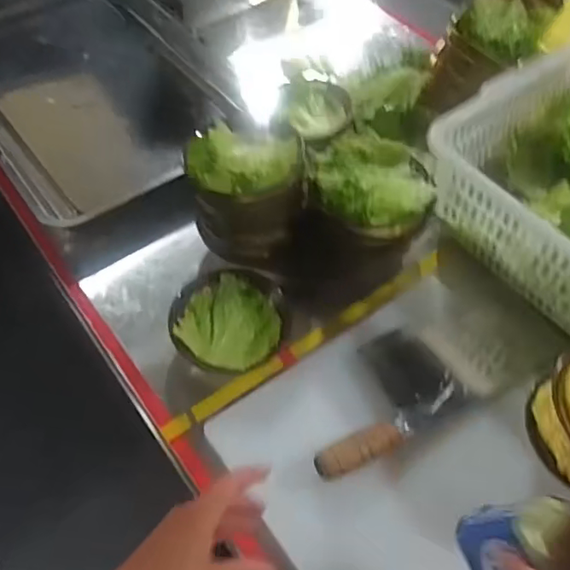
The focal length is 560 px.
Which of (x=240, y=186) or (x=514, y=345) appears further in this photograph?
(x=514, y=345)

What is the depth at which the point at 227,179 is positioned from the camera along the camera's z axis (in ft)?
2.024

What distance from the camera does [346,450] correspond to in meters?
0.563

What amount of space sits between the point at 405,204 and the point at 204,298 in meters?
0.260

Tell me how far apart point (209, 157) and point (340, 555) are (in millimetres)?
428

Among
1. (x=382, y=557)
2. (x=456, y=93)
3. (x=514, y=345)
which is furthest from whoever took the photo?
(x=456, y=93)

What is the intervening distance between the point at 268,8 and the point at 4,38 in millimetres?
513

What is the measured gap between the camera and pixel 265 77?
1.202 m

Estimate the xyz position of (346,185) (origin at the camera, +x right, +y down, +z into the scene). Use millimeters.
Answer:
(68, -110, 616)

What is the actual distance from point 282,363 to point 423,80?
49.6cm

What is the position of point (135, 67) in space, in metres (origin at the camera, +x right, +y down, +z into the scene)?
(-0.265, -0.384, 0.984)

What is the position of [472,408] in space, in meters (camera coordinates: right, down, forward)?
(0.214, 0.141, 0.636)

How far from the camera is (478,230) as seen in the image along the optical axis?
0.706 meters

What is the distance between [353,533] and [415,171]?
1.344 ft

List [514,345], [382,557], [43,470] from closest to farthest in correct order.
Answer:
[382,557]
[514,345]
[43,470]

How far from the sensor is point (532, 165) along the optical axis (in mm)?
784

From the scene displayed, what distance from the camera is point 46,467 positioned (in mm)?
1481

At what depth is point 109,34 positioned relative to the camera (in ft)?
3.360

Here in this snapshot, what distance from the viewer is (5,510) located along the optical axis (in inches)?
55.20

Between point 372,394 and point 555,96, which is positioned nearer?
point 372,394

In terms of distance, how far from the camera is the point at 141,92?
95.7cm

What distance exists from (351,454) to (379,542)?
0.084 m

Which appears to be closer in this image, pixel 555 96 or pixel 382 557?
pixel 382 557
